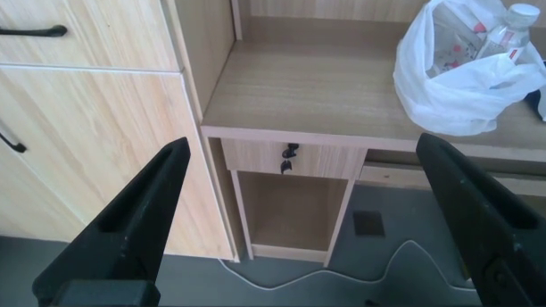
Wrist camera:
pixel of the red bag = not in frame
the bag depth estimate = 16.0 inches
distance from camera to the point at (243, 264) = 36.9 inches
